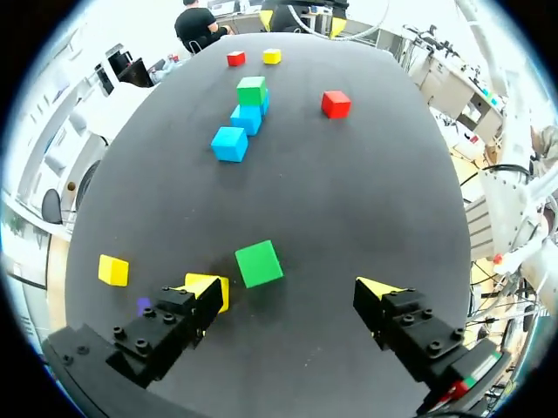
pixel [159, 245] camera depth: 6.6 inches.
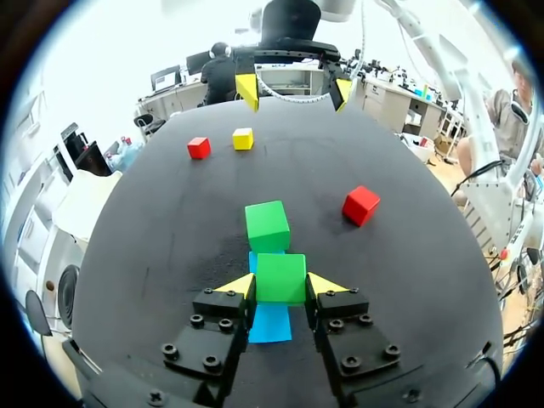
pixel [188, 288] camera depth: 5.9 inches.
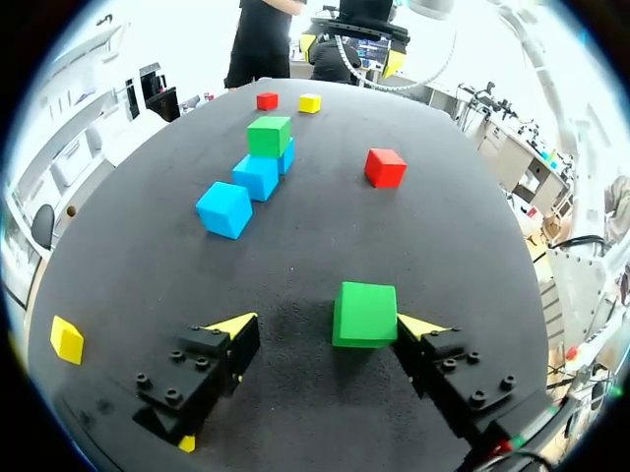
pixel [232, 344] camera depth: 3.0 inches.
